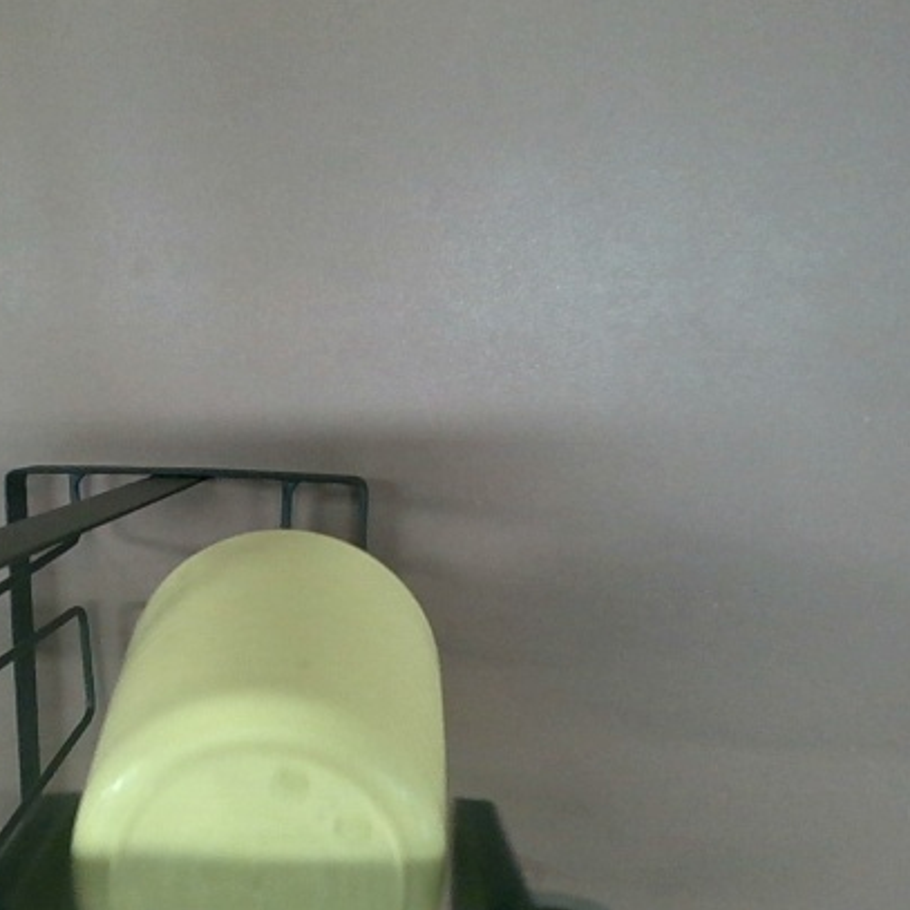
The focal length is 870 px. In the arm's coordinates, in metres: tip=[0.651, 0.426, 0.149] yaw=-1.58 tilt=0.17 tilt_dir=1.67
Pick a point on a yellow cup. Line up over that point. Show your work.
Yellow cup: at (260, 788)
Where the gripper would land: (272, 837)
Error right in the image ≈ 0.005 m
Error up in the image ≈ 0.022 m
Image right, in the arm's axes = (cos(yaw), sin(yaw)) = (cos(-1.58), sin(-1.58)) = (-0.009, -1.000)
Image up, in the arm's axes = (-sin(yaw), cos(yaw)) = (1.000, -0.009)
Move = error right × image right + error up × image up = 0.005 × (-0.009, -1.000) + 0.022 × (1.000, -0.009) = (0.022, -0.005) m
New position = tip + move = (0.651, 0.426) + (0.022, -0.005) = (0.673, 0.421) m
Distance to move = √(0.022² + (-0.005)²) = 0.023 m
Lined up before moving (within 0.02 m)? 0.023 ≥ 0.02, so no
